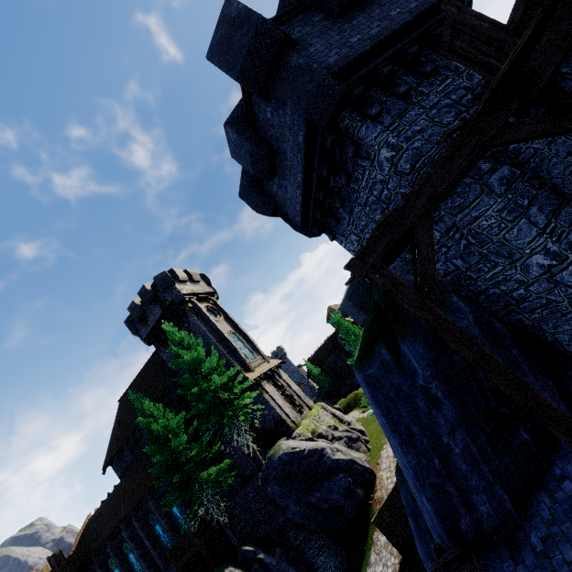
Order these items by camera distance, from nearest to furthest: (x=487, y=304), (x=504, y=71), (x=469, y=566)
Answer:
(x=504, y=71)
(x=469, y=566)
(x=487, y=304)

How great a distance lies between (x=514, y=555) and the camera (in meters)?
4.80

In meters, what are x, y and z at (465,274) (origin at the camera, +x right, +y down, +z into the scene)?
(4.37, -0.28, 7.14)

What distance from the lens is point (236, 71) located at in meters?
6.91

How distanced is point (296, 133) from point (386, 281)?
4.91m

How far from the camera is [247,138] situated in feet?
28.9

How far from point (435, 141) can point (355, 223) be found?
3.29 m

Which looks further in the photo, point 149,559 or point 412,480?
point 149,559

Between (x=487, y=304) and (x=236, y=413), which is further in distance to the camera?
(x=236, y=413)

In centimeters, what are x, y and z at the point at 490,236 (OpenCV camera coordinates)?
(413, -100, 589)

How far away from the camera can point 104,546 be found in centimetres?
2885

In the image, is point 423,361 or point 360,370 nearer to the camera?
point 423,361

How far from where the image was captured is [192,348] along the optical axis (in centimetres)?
2340

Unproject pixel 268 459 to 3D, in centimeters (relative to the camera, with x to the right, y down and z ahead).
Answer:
(-122, 1189, 2017)

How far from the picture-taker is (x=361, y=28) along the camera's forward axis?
6.99 meters

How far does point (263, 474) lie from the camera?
19931 mm

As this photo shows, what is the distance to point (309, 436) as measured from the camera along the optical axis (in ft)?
80.2

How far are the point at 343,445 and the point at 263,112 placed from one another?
24.2 metres

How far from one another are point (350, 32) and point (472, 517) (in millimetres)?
10571

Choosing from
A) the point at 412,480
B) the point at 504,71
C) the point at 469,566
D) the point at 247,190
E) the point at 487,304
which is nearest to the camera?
the point at 504,71

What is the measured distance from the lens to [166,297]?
97.3ft

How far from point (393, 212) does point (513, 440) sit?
4.98 meters

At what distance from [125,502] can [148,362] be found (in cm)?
1360
